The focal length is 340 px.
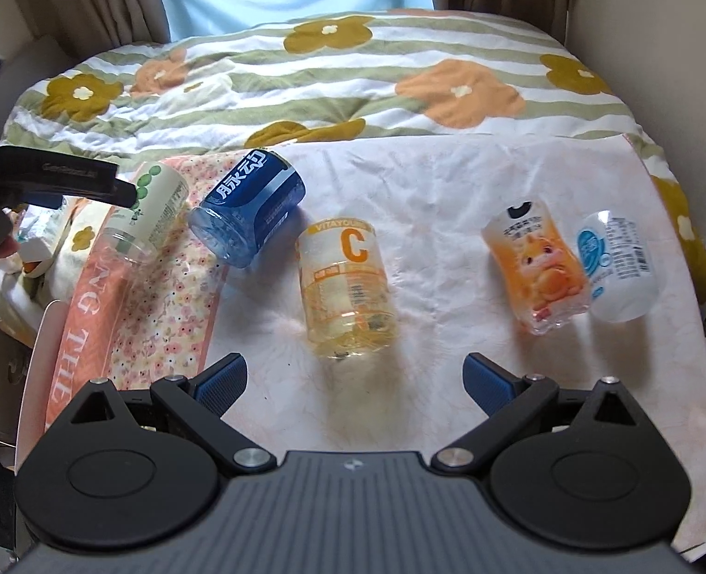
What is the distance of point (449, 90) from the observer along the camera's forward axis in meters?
0.646

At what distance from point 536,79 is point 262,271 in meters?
0.821

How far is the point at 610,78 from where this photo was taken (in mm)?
732

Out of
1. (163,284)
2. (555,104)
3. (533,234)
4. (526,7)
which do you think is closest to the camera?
(533,234)

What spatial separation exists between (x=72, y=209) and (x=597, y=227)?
946mm

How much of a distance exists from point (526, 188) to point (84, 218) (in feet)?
2.698

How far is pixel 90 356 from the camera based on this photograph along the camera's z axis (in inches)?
10.16

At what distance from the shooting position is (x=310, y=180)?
12.54 inches

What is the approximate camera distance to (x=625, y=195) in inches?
10.72

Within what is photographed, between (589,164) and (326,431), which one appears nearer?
(326,431)

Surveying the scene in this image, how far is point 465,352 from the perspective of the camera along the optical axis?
23.4cm

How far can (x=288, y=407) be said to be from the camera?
23.0 cm

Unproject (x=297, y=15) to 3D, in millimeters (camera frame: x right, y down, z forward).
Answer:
(-230, -1115, 1086)

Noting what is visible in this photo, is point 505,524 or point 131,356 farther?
point 131,356

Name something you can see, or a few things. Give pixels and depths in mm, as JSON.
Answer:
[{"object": "white-blue cup", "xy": [619, 268], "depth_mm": 191}, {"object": "white cloth", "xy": [439, 185], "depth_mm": 301}, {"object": "orange cup", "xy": [535, 268], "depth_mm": 200}]

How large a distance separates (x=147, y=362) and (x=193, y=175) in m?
0.212

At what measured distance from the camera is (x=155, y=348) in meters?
0.260

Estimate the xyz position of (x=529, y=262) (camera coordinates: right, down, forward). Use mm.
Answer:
(115, -15, 204)
